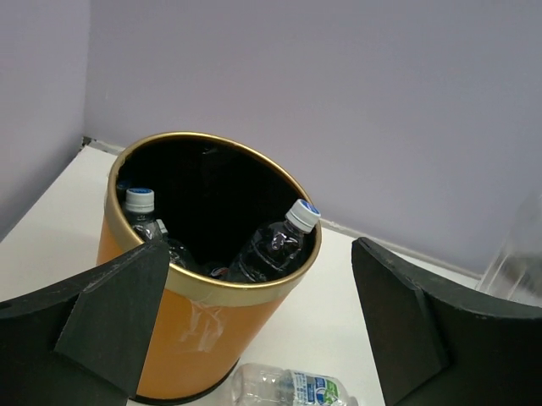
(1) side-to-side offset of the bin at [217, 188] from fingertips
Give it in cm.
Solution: It comes to 7.1 cm left.
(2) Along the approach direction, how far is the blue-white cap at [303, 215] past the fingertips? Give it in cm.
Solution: The blue-white cap at [303, 215]: 12.1 cm.
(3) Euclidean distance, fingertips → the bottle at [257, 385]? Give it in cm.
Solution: roughly 34.2 cm
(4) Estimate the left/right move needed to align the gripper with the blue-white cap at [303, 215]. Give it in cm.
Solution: Roughly 3.6 cm right for the blue-white cap at [303, 215].
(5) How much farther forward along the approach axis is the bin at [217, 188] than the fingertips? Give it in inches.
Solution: 9.0 in more.
